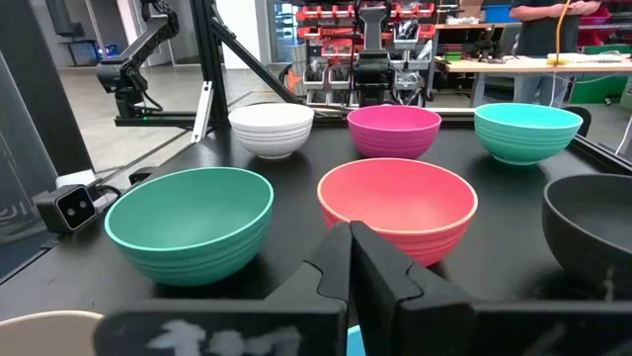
If a hand at the photo's centre reaches for the green bowl at <188, 223>, does it go right or left?
Answer: Left
Imagine arms parked at each side of the frame. Which arm, right or left, would need to stretch more to reach the magenta bowl at <411, 132>?
Answer: Left
After a vertical flip of this frame, where would the green bowl at <188, 223> appear: left or right?
Answer: Left
